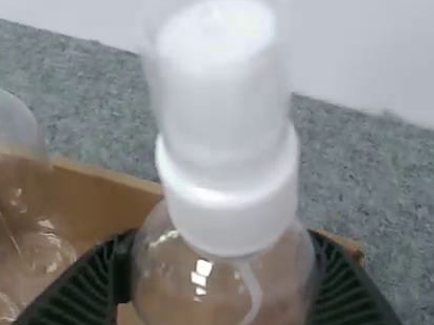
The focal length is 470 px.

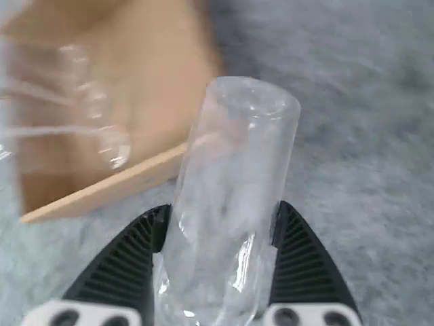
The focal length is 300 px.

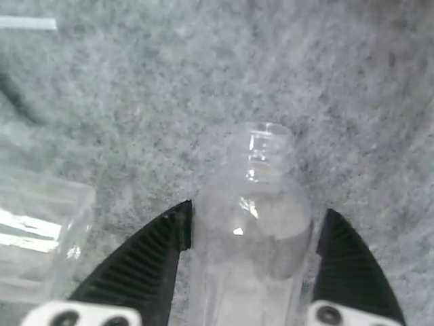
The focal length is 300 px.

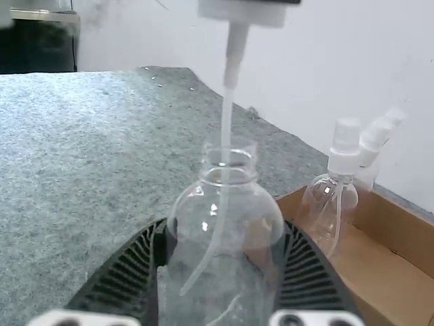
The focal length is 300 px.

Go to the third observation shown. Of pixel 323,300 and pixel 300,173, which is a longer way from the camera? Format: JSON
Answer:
{"value": "pixel 300,173"}
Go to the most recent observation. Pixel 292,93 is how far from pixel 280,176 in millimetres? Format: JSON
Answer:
{"value_mm": 200}
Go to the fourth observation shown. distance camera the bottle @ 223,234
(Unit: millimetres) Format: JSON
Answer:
{"value_mm": 110}
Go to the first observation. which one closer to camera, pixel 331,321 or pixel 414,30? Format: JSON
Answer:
{"value": "pixel 331,321"}
